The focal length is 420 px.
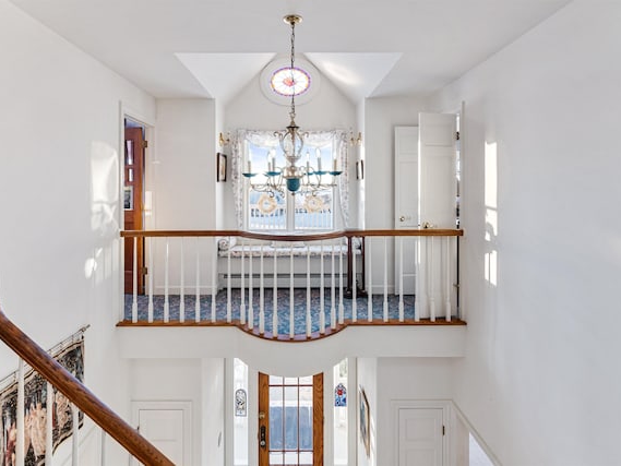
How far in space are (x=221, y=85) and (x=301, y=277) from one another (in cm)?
260

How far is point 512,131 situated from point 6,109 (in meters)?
3.19

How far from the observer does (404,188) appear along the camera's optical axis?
5040mm

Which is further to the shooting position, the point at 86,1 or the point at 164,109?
the point at 164,109

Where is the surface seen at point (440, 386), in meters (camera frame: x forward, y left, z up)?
(4.38, -1.35, -1.60)

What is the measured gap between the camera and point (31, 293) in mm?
2454

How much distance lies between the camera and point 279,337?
352 centimetres

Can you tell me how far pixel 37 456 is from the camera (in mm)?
2522

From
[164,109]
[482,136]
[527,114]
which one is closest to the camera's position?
[527,114]

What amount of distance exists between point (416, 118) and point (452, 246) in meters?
1.82

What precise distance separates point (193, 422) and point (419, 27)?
4.11m

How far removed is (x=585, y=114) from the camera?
2245 mm

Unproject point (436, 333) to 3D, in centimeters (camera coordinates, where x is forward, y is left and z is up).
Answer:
(386, -115, -92)

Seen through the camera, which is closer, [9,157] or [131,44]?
[9,157]

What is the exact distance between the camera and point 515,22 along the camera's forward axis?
2.66 meters

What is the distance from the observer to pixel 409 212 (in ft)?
16.6

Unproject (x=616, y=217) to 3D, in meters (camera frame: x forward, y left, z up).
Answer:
(2.05, -1.46, 0.07)

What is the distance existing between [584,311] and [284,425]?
4372mm

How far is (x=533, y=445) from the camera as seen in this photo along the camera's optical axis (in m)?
2.81

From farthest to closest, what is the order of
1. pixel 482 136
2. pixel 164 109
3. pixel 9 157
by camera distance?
pixel 164 109, pixel 482 136, pixel 9 157

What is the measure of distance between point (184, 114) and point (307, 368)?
321cm

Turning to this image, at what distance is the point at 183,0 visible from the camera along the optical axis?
2.31m

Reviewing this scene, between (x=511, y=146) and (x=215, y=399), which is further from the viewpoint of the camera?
(x=215, y=399)
